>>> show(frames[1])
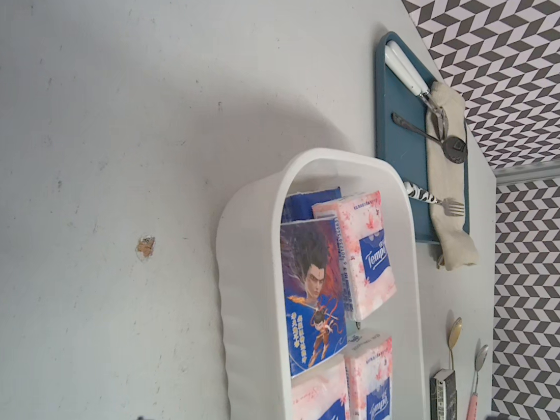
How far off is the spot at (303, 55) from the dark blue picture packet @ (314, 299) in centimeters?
19.4
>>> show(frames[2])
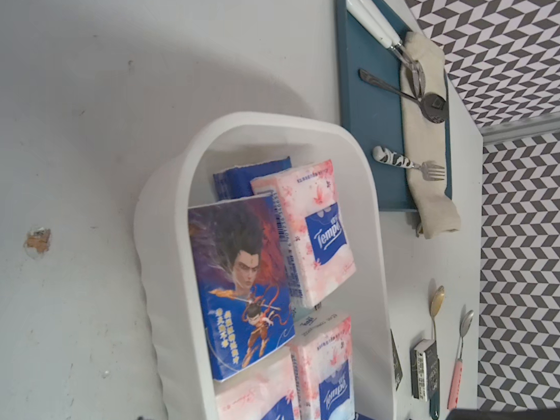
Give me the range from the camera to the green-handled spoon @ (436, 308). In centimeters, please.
50.3
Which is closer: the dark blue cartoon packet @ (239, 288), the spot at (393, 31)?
dark blue cartoon packet @ (239, 288)
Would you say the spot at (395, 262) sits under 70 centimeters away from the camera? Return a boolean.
true
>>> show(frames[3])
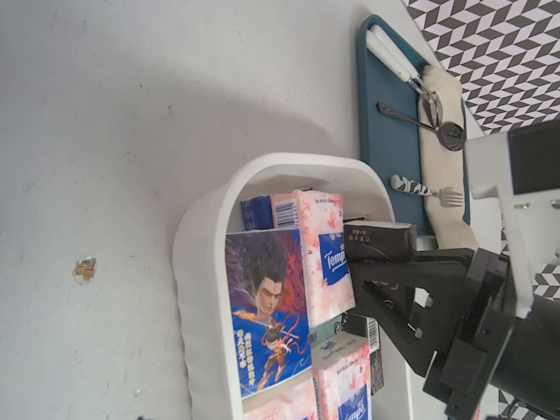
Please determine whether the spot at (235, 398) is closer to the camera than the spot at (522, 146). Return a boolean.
true
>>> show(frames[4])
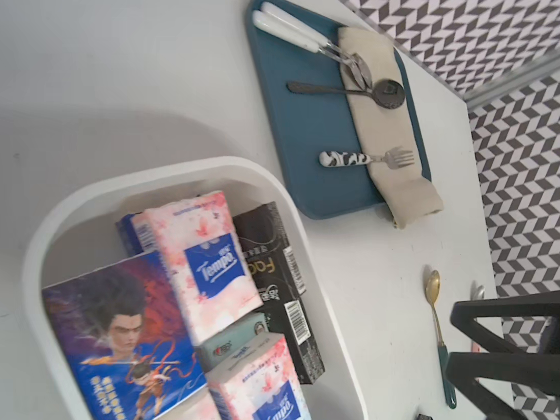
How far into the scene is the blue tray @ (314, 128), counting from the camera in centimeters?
38.0
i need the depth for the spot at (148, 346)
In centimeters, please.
17.2
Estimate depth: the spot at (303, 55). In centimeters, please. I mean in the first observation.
28.9
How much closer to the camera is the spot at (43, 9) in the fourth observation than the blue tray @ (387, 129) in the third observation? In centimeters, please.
15.8
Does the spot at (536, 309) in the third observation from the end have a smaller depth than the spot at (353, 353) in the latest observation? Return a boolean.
false
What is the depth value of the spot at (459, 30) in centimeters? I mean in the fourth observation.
59.4
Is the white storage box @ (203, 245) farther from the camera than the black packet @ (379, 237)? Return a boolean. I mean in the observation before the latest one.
false
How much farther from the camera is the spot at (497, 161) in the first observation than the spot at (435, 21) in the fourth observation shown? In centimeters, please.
23.0
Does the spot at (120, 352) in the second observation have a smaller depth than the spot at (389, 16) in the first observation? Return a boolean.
true
